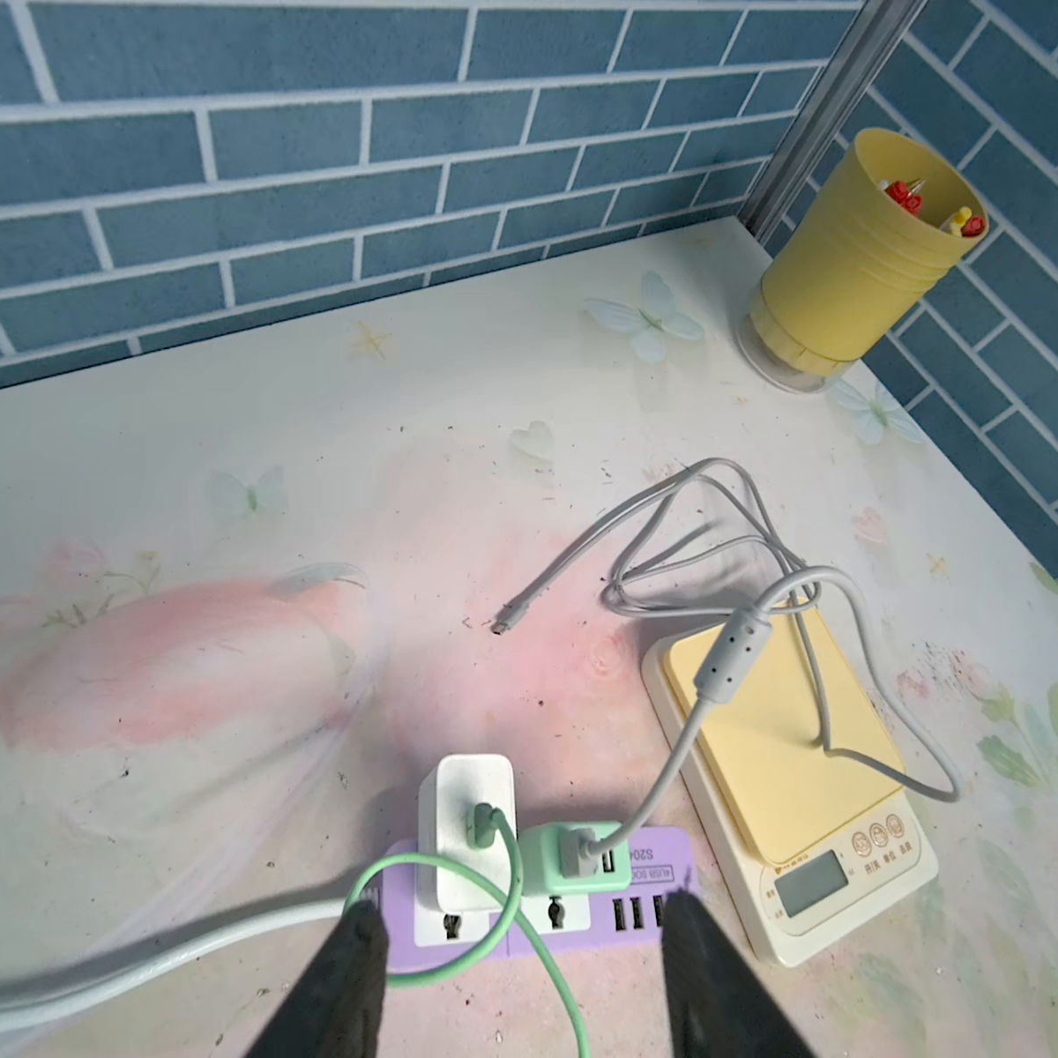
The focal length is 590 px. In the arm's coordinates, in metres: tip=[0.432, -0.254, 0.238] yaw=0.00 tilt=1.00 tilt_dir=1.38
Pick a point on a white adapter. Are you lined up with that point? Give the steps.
White adapter: at (467, 780)
Spot straight below the gripper: (386, 910)
Gap right in the picture: about 0.018 m
Gap up in the picture: about 0.042 m
Picture right, in the arm's axes = (cos(yaw), sin(yaw)) = (cos(0.00), sin(0.00)) = (1.000, 0.000)
Picture up, in the arm's axes = (-sin(yaw), cos(yaw)) = (0.000, 1.000)
Move = gap right * picture right + gap up * picture up = 0.018 * (1.000, 0.000) + 0.042 * (0.000, 1.000) = (0.018, 0.042) m
Goal = tip + move = (0.432, -0.254) + (0.018, 0.042) = (0.450, -0.212) m
Length of the move = sqrt(0.018^2 + 0.042^2) = 0.046 m
Lined up (within 0.02 m)? 0.046 >= 0.02, so no
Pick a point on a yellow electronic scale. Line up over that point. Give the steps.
Yellow electronic scale: at (815, 831)
Spot straight below the gripper: (386, 910)
Gap right in the picture: about 0.227 m
Gap up in the picture: about 0.036 m
Picture right, in the arm's axes = (cos(yaw), sin(yaw)) = (cos(0.00), sin(0.00)) = (1.000, 0.000)
Picture up, in the arm's axes = (-sin(yaw), cos(yaw)) = (0.000, 1.000)
Move = gap right * picture right + gap up * picture up = 0.227 * (1.000, 0.000) + 0.036 * (0.000, 1.000) = (0.227, 0.036) m
Goal = tip + move = (0.432, -0.254) + (0.227, 0.036) = (0.659, -0.218) m
Length of the move = sqrt(0.227^2 + 0.036^2) = 0.230 m
Lined up already (within 0.02 m)? 0.230 >= 0.02, so no
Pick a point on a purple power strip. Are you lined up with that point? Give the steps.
Purple power strip: at (626, 916)
Spot straight below the gripper: (386, 910)
Gap right in the picture: about 0.111 m
Gap up in the picture: about -0.003 m
Picture right, in the arm's axes = (cos(yaw), sin(yaw)) = (cos(0.00), sin(0.00)) = (1.000, 0.000)
Picture up, in the arm's axes = (-sin(yaw), cos(yaw)) = (0.000, 1.000)
Move = gap right * picture right + gap up * picture up = 0.111 * (1.000, 0.000) + (-0.003) * (0.000, 1.000) = (0.111, -0.003) m
Goal = tip + move = (0.432, -0.254) + (0.111, -0.003) = (0.543, -0.257) m
Length of the move = sqrt(0.111^2 + (-0.003)^2) = 0.111 m
Lined up (within 0.02 m)? 0.111 >= 0.02, so no
